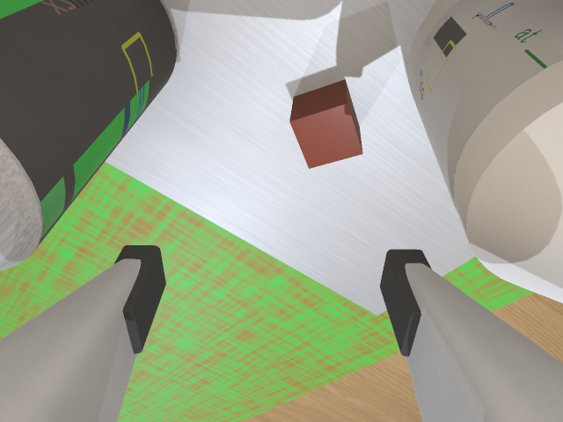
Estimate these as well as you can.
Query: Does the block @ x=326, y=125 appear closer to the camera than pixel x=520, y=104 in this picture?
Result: Nope.
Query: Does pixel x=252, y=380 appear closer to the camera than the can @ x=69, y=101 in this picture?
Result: Nope.
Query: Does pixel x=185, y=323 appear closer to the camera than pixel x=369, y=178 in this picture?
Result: Nope.
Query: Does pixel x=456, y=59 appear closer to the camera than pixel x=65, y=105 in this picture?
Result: Nope.
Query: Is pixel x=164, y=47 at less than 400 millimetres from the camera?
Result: Yep.
